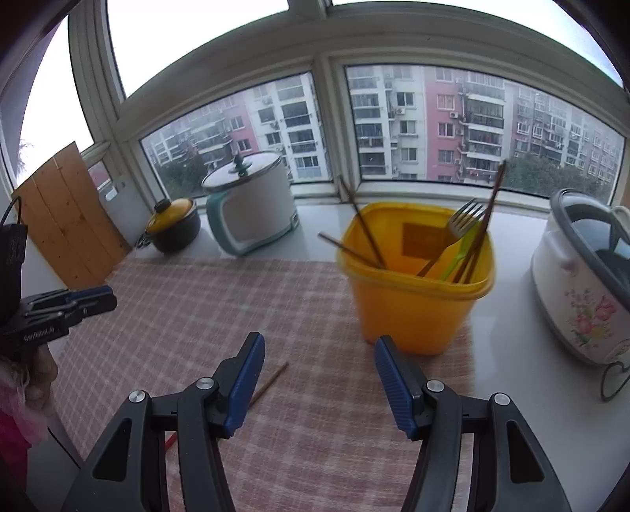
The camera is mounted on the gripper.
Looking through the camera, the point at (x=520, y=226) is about 38.6 cm away.
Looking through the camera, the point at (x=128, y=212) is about 62.0 cm away.
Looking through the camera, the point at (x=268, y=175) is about 40.2 cm away.
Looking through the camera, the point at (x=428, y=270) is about 28.3 cm away.
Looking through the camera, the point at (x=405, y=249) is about 28.3 cm away.
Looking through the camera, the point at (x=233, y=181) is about 37.7 cm away.
